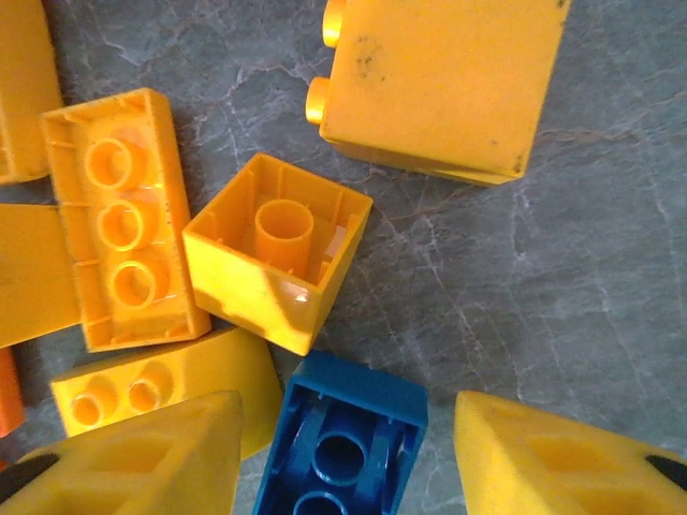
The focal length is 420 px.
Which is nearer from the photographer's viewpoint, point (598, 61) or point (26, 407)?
point (598, 61)

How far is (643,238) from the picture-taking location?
0.100 m

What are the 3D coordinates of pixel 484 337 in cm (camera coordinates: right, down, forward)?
(3.5, 2.2, 10.8)

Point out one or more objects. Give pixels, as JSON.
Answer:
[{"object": "upturned blue brick", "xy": [341, 440]}]

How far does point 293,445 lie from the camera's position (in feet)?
0.323

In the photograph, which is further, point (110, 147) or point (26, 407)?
point (26, 407)

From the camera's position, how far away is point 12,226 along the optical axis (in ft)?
0.315

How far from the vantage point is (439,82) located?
0.245 feet

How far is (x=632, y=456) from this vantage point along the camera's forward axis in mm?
63

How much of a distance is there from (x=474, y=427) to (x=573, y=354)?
0.042 m

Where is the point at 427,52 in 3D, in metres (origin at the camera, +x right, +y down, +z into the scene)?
(0.014, -0.036, 0.075)

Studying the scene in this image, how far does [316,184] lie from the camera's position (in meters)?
0.101

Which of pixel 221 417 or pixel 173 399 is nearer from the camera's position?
pixel 221 417

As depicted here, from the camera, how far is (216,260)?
0.087m

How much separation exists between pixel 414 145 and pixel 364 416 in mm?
63

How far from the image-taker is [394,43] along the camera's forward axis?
0.248 ft

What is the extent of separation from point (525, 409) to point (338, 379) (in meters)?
0.041

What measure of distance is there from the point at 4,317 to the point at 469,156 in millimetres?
103
